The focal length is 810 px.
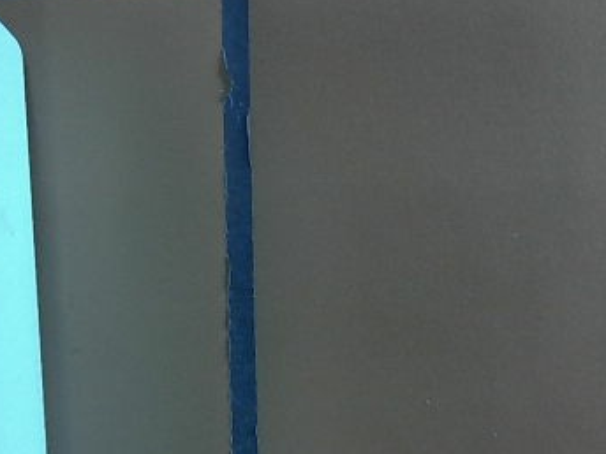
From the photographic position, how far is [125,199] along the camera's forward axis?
0.304 meters

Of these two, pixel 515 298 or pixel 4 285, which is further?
pixel 515 298

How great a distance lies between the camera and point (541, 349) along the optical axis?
0.301 metres

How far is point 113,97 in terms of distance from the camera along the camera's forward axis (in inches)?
12.02

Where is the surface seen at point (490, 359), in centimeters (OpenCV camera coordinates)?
(6.9, 4.9, 30.1)

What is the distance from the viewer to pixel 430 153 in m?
0.303

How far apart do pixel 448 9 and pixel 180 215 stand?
0.411 ft

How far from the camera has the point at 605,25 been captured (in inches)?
11.91

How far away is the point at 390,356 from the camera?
302 millimetres

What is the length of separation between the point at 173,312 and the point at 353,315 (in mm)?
67

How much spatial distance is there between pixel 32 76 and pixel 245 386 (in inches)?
5.57

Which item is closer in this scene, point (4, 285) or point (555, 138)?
point (4, 285)

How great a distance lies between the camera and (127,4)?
12.04 inches

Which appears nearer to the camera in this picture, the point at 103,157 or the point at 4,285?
the point at 4,285

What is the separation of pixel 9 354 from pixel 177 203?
0.081 meters

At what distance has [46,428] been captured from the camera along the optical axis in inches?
11.93

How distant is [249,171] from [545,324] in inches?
4.85

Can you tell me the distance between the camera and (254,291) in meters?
0.303

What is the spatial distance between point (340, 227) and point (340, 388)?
60 mm

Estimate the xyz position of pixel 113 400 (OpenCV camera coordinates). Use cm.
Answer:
(-7.1, 6.5, 30.3)

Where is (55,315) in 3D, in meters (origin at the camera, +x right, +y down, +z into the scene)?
(-0.093, 0.033, 0.304)
